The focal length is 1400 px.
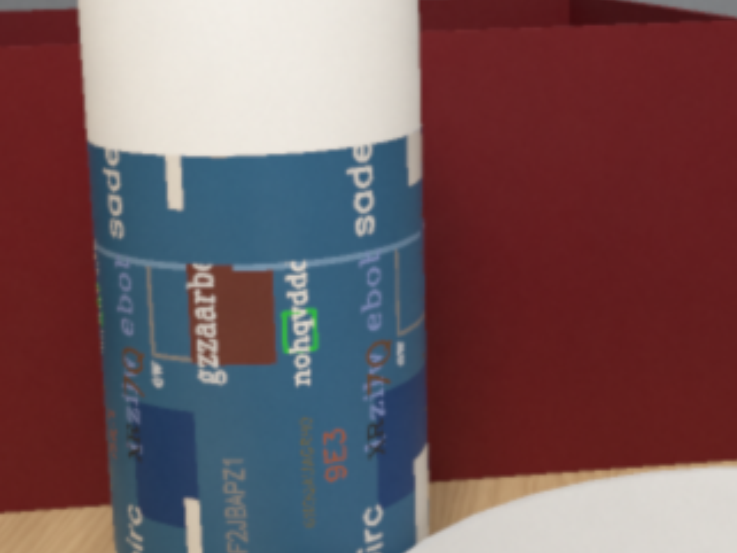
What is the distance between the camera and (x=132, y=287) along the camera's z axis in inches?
13.75

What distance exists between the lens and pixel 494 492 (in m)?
0.526

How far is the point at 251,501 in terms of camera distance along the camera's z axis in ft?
1.150

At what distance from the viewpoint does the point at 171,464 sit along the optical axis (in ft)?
1.162

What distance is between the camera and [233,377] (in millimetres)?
343

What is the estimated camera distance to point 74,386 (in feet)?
1.677

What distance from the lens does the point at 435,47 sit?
49.7 cm
